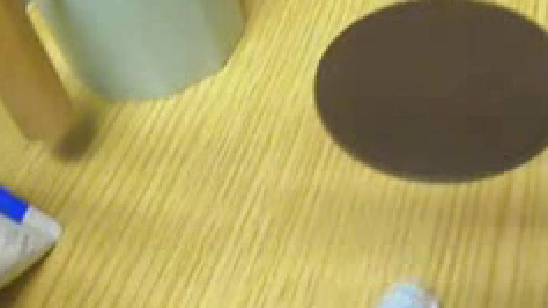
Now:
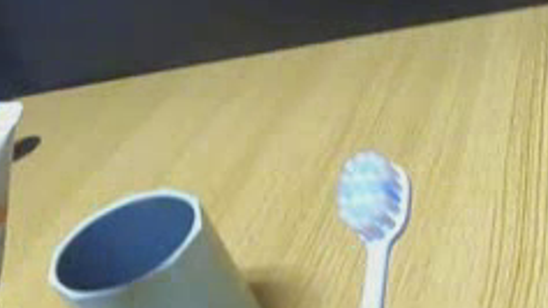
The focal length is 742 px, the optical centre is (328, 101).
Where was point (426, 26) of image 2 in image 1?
out of view
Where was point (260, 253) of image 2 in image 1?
out of view
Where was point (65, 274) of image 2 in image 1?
out of view
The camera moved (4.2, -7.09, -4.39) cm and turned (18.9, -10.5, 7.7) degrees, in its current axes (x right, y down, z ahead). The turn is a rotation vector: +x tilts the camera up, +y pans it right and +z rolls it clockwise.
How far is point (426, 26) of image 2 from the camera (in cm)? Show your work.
Match in image 1: out of view, so can't triangulate
Estimated depth: about 61.2 cm
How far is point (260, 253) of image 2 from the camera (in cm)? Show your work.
Match in image 1: out of view, so can't triangulate
Estimated depth: about 39.8 cm
